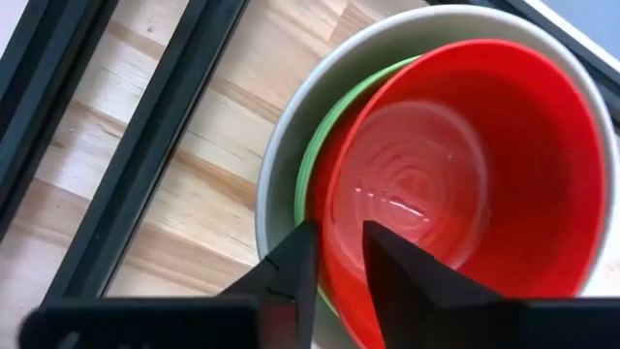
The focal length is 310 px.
[request] From the camera's point of view, which is nearer: pixel x=414, y=126 or the grey-white bowl at pixel x=276, y=166?
[reply] The grey-white bowl at pixel x=276, y=166.
[request] Work out how far pixel x=488, y=91 is from the camera's viewpoint. Use cm.
[reply] 13.1 cm.
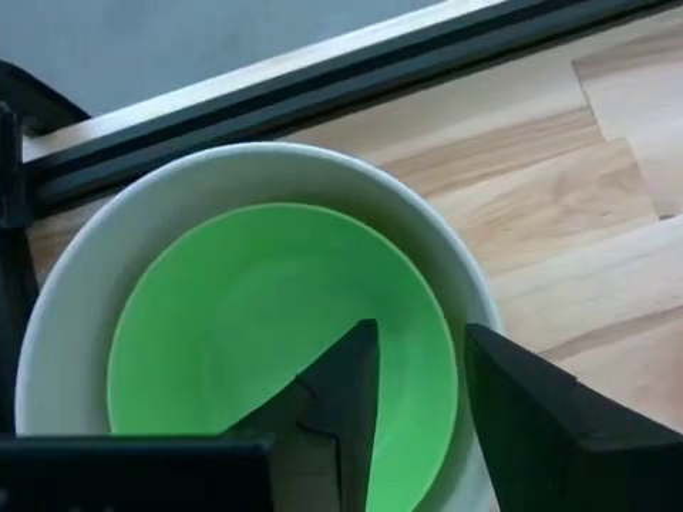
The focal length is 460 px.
[request] From the camera's point of view, which is nearer: the grey-white bowl at pixel x=64, y=300 or the green bowl at pixel x=249, y=320?
[reply] The grey-white bowl.
[request] Work out how far pixel x=194, y=265 is from the camera's viewpoint. Use cm.
[reply] 18.4 cm.
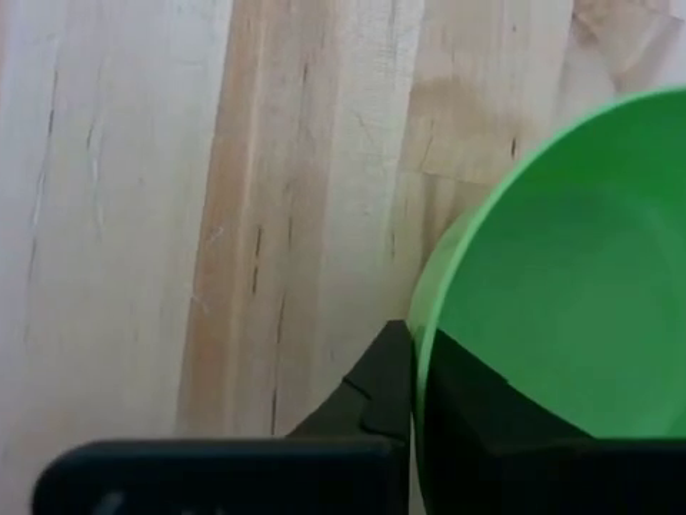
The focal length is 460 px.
[request] From the camera's point of view, which is nearer: pixel x=488, y=229 or pixel x=392, y=422?
[reply] Pixel x=392, y=422.
[request] Work out how far pixel x=62, y=302 is from the camera's viewpoint. Use cm.
[reply] 11.4 cm.
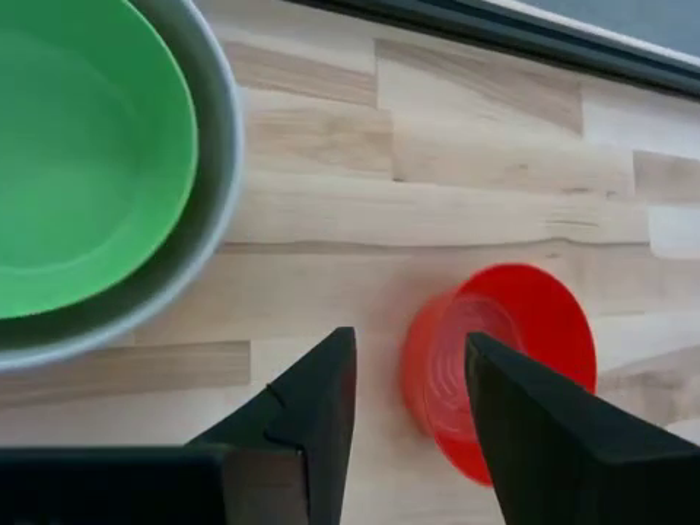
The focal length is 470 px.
[request] From the camera's point of view, which is nearer: the bright green round plastic bowl at pixel x=37, y=146 or pixel x=372, y=83?
[reply] The bright green round plastic bowl at pixel x=37, y=146.
[request] Work out how far pixel x=581, y=409 is from the camera's viewpoint. Use cm.
[reply] 6.7 cm.
